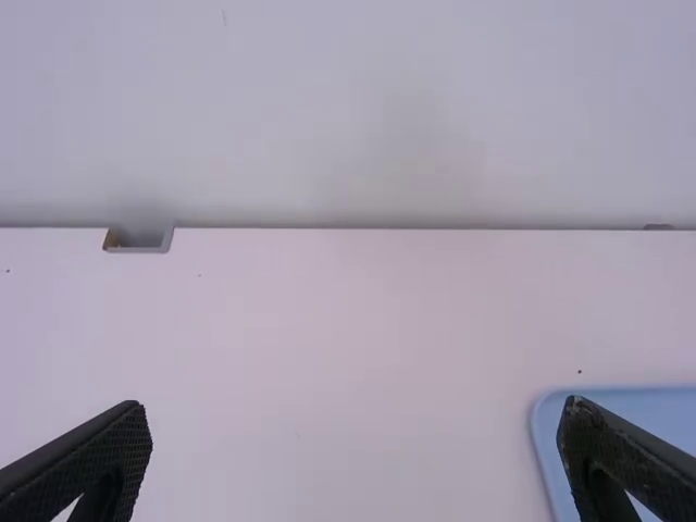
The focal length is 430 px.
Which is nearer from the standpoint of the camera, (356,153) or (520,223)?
(356,153)

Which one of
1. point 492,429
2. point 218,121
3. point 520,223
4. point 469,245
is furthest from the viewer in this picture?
point 520,223

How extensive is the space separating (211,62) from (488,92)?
0.225 metres

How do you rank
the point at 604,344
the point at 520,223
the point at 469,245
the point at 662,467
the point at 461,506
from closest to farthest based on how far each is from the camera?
1. the point at 662,467
2. the point at 461,506
3. the point at 604,344
4. the point at 469,245
5. the point at 520,223

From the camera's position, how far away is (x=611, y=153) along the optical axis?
41.5cm

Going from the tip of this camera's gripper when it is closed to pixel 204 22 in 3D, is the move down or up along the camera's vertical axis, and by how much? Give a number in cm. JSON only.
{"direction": "up", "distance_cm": 20.8}

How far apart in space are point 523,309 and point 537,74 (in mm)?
210

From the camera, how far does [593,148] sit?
0.408 m

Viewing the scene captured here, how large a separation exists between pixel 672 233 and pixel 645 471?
0.534m

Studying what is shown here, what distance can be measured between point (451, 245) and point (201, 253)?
258 millimetres

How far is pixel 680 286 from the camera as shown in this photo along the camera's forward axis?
0.441 m

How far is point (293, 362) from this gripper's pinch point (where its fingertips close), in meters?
0.281

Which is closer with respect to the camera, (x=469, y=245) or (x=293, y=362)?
(x=293, y=362)

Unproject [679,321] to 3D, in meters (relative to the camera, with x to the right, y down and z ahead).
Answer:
(0.325, 0.055, 0.416)

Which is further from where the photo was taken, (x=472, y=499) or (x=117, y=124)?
(x=117, y=124)

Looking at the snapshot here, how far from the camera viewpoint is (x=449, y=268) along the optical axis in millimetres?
436

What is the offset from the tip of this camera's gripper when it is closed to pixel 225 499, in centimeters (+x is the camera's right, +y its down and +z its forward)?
(-9.0, 13.3, 20.9)

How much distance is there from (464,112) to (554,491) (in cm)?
31.2

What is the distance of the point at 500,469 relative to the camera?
12.90 inches

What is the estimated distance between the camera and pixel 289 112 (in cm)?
36.3

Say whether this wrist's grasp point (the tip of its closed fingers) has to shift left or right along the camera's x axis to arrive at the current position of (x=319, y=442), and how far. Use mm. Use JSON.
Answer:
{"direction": "left", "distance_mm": 24}

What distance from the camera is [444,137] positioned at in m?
0.391

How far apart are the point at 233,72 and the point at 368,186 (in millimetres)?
168

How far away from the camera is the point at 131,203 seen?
17.40 inches

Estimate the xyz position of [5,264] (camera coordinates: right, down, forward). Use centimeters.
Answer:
(-32.8, -0.1, 40.3)

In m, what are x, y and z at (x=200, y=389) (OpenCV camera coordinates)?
(-0.122, 0.102, 0.348)

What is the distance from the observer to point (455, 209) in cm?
47.1
